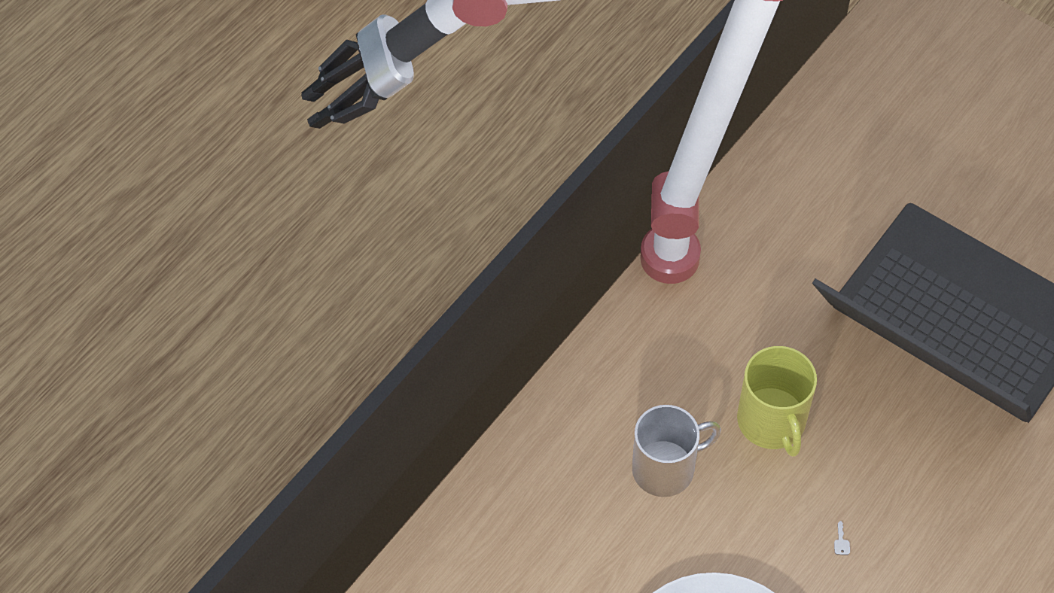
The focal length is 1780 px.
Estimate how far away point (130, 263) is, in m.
3.55
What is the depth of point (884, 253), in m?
2.48
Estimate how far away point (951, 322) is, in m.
2.43
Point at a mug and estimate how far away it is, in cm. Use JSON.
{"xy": [778, 387], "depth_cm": 238.4}
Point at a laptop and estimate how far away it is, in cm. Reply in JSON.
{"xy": [957, 309], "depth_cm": 243.6}
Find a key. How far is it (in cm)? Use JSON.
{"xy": [841, 542], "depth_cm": 227.3}
